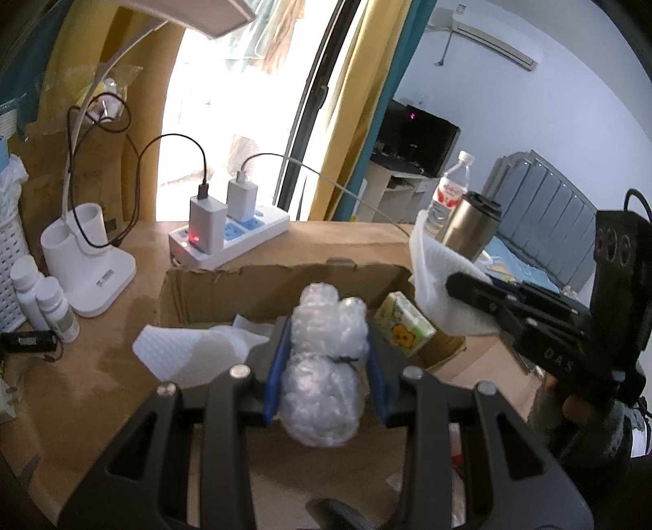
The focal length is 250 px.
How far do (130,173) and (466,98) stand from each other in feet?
7.463

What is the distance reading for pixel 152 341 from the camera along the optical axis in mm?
108

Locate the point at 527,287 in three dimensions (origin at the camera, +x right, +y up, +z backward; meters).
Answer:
(0.161, -0.019, -0.148)

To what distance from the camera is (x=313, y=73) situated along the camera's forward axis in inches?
36.03

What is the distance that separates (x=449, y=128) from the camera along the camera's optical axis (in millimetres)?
1474

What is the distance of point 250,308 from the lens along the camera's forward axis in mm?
231

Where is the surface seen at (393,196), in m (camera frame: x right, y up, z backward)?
(0.428, 0.415, -1.478)

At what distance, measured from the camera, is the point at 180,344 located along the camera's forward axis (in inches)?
4.94

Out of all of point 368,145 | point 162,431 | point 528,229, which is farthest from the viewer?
point 528,229

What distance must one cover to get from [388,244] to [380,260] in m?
0.070

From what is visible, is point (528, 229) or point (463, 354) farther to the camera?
point (528, 229)

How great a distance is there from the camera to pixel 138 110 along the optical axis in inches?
9.99

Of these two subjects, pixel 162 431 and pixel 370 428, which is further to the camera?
pixel 370 428

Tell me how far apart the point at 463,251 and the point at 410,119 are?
5.502 feet

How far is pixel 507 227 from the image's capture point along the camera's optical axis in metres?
1.748

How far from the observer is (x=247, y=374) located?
0.076 m

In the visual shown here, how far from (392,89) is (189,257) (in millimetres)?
1091

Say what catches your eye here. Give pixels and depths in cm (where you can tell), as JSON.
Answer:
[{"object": "power strip", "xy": [228, 240], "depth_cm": 30.0}, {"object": "white desk lamp", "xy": [85, 265]}, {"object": "small tissue pack", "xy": [403, 328], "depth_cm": 24.9}, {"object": "open cardboard box", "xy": [252, 281], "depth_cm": 21.5}]
